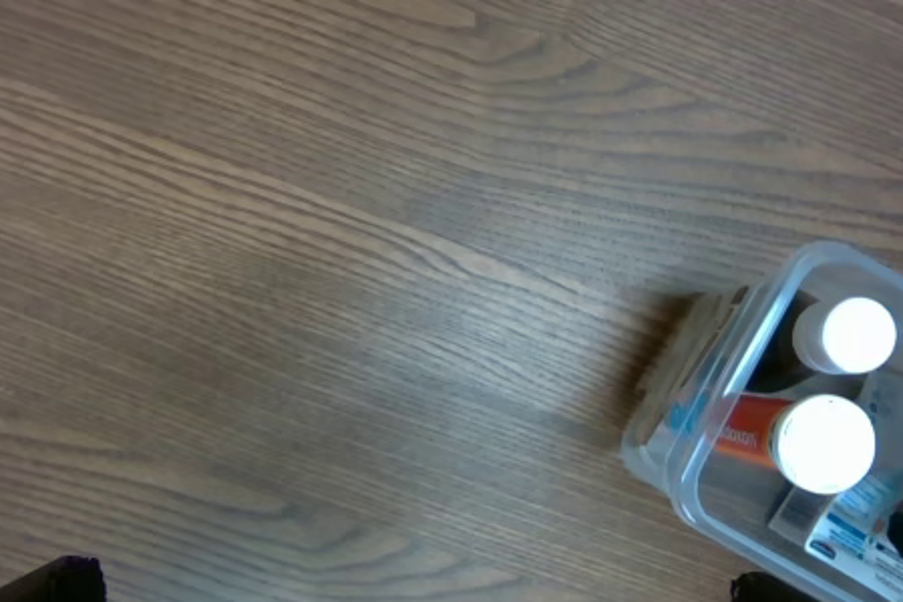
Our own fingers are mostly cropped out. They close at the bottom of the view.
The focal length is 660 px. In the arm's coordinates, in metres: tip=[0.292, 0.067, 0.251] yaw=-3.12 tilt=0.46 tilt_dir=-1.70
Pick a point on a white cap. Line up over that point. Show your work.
White cap: at (823, 431)
Going straight down, the gripper lands at: (376, 423)
Gap right in the image ≈ 0.151 m
Gap up in the image ≈ 0.012 m
Image right, in the arm's axes = (cos(yaw), sin(yaw)) = (cos(-3.12), sin(-3.12)) = (-1.000, -0.022)
Image up, in the arm's axes = (-sin(yaw), cos(yaw)) = (0.022, -1.000)
Move = gap right × image right + gap up × image up = 0.151 × (-1.000, -0.022) + 0.012 × (0.022, -1.000) = (-0.151, -0.015) m
New position = tip + move = (0.292, 0.067) + (-0.151, -0.015) = (0.141, 0.052) m
Distance to move = √((-0.151)² + (-0.015)²) = 0.152 m
Lined up before the move (within 0.02 m)? 0.152 ≥ 0.02, so no
